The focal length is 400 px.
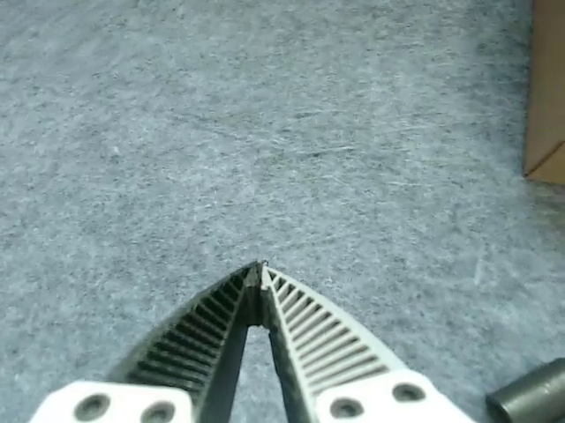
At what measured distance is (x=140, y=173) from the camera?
0.22 m

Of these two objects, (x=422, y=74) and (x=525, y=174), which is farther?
(x=422, y=74)

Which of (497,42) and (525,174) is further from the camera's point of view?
(497,42)

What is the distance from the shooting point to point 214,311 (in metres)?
0.11

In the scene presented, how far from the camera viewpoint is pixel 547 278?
176 millimetres

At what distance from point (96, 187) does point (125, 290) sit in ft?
0.20

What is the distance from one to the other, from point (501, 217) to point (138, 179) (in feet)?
0.61

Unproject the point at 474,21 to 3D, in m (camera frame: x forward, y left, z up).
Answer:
(0.240, -0.115, 0.114)

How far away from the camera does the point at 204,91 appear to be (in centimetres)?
23.7

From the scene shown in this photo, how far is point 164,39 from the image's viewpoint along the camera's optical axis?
25.7 centimetres

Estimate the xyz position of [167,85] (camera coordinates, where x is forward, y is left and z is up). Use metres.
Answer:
(0.241, 0.069, 0.076)

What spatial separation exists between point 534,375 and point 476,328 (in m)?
0.03

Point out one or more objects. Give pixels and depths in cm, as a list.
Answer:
- sleeve (530, 400): 14.5 cm

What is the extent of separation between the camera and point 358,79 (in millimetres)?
230

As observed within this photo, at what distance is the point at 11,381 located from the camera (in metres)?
0.18

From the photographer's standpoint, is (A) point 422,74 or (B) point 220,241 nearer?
(B) point 220,241

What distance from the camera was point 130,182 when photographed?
0.709ft
